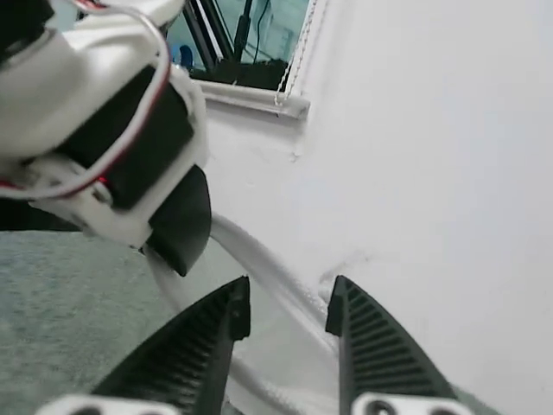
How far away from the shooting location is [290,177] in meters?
0.620

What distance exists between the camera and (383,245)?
498 mm

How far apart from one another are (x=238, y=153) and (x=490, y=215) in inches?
17.22

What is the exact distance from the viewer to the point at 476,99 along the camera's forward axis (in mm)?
431

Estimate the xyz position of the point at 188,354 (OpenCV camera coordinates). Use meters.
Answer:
(-0.022, 0.034, 0.090)

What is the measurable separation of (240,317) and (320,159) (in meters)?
0.477

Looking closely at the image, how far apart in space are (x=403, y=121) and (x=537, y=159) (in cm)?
15.7

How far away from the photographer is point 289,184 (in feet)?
2.037

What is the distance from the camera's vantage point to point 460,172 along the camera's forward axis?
1.437 ft

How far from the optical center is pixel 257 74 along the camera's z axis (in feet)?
2.412

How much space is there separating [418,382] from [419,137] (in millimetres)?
433

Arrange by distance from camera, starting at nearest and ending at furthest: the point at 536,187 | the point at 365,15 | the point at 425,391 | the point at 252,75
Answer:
the point at 425,391, the point at 536,187, the point at 365,15, the point at 252,75

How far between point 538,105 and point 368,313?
0.388 meters

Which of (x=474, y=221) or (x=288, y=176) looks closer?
(x=474, y=221)

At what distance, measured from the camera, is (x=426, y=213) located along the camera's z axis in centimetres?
46.2

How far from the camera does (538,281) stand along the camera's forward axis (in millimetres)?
375

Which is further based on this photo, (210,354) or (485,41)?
(485,41)

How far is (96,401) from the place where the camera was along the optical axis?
73 mm

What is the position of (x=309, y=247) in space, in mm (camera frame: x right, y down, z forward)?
(38, 59, 581)

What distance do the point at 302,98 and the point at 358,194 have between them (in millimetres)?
186

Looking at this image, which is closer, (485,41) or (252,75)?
(485,41)

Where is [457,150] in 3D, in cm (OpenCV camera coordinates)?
(19.6, -6.4, 44.2)

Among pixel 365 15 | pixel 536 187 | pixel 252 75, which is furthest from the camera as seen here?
pixel 252 75
